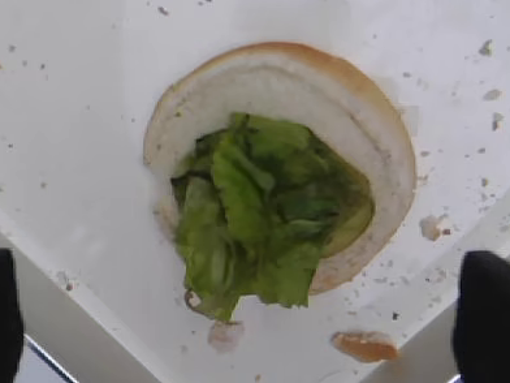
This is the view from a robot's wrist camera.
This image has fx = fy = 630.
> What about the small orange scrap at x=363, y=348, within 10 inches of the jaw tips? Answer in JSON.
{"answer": true}
